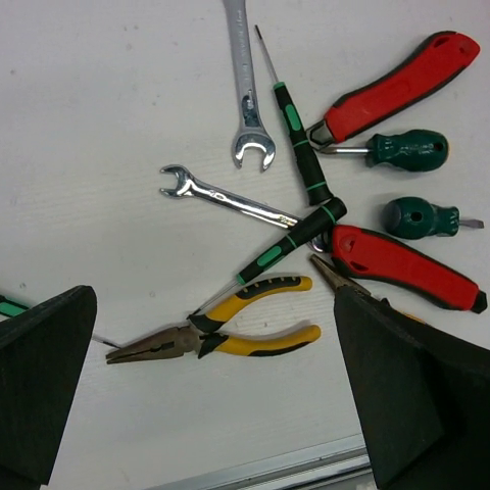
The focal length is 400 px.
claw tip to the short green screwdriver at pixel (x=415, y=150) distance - 22.9 centimeters.
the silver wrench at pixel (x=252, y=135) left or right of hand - Right.
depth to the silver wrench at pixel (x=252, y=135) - 30.5 centimeters.
